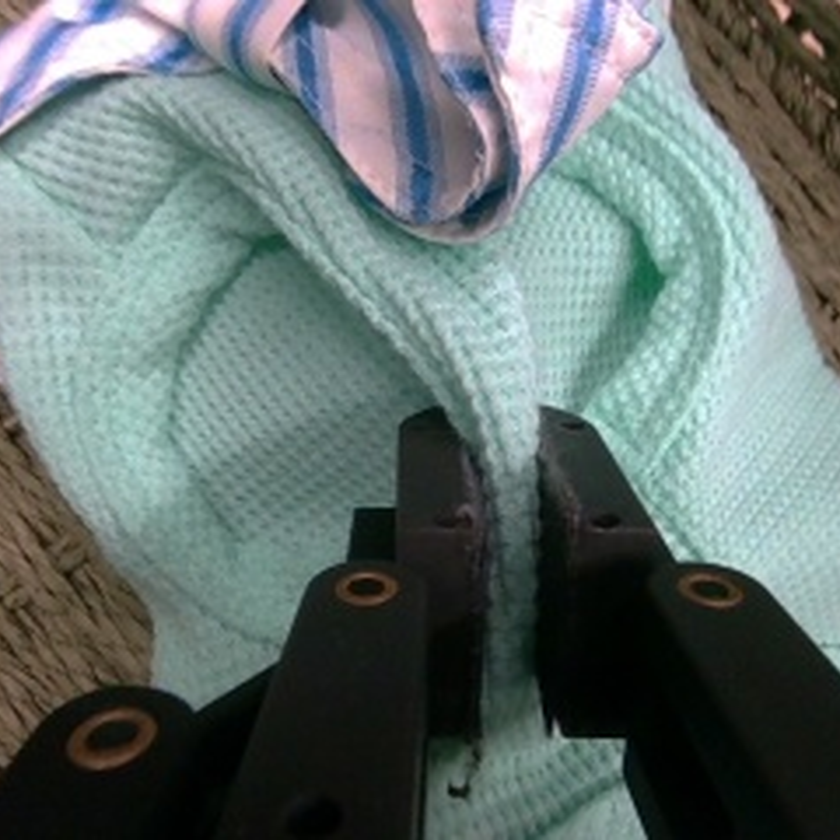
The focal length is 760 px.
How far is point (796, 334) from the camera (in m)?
0.13
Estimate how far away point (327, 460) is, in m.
0.11
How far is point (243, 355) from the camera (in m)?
0.11
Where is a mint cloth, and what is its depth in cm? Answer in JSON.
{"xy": [229, 323], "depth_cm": 10.7}
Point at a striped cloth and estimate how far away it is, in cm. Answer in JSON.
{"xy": [435, 148], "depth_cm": 8.9}
